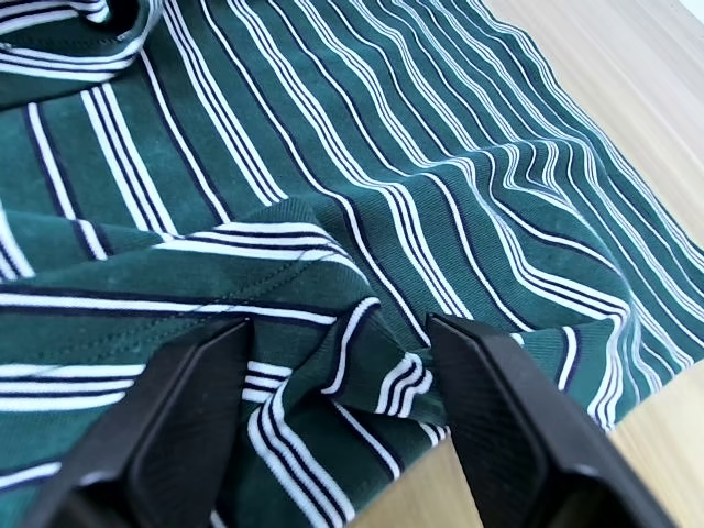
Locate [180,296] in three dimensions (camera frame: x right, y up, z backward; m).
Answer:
(-0.046, -0.003, -0.090)

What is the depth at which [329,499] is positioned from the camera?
0.08 meters

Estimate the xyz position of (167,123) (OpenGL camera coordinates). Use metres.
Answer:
(-0.070, 0.060, -0.125)

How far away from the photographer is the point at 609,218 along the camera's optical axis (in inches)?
7.11

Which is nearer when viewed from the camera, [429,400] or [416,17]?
[429,400]

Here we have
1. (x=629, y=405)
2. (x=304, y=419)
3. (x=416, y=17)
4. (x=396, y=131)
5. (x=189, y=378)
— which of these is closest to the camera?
(x=189, y=378)

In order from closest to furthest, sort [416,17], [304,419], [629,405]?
[304,419], [629,405], [416,17]

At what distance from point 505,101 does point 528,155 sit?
0.173 ft

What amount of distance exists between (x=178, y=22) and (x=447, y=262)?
0.16 meters

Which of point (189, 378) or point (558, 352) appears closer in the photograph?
point (189, 378)

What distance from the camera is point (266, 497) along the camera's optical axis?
81 mm

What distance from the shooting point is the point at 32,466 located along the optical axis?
0.07m

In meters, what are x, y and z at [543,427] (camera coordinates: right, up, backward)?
(0.031, -0.023, -0.054)

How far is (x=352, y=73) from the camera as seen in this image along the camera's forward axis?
6.70 inches

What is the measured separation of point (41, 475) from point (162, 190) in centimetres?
8.5

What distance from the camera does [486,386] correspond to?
66mm

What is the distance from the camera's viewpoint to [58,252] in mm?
89

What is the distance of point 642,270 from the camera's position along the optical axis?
170mm

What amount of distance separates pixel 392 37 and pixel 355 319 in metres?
0.18

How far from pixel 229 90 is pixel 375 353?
4.97 inches

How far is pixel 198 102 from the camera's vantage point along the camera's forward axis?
134 millimetres

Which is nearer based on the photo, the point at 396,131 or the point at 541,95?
the point at 396,131

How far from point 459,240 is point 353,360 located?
6.8 cm
